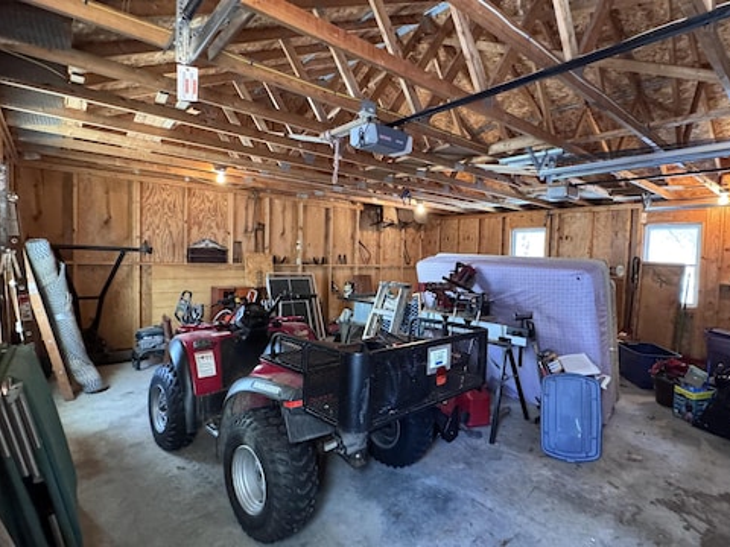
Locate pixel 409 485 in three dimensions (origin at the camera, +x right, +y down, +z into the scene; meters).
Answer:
(0.31, 1.38, 2.58)

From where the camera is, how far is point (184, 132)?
396cm

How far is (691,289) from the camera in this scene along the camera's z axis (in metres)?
5.38

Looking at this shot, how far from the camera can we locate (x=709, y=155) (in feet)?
9.22

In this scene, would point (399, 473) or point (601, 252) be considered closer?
point (399, 473)

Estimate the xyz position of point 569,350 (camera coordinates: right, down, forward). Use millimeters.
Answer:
(1899, 710, 3482)

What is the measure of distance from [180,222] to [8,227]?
263cm

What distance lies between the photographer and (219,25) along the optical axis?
1.82 m

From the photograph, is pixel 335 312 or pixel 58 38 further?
pixel 335 312

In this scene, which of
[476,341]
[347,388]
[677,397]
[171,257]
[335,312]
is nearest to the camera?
[347,388]

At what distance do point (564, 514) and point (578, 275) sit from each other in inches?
77.4

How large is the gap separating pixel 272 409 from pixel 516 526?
149cm

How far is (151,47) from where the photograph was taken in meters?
2.74

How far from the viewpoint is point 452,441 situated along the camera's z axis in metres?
3.14

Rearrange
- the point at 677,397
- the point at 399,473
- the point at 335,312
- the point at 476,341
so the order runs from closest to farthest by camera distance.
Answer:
the point at 476,341, the point at 399,473, the point at 677,397, the point at 335,312

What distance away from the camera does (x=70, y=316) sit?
4.57 metres

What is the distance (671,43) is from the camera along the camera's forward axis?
2925 mm

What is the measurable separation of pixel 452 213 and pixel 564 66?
680cm

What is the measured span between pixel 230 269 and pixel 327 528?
16.5 ft

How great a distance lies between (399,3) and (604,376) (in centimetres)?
336

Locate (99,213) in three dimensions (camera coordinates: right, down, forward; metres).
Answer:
(-3.38, -0.78, 5.63)

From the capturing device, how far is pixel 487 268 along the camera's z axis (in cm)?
414

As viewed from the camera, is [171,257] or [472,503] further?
[171,257]
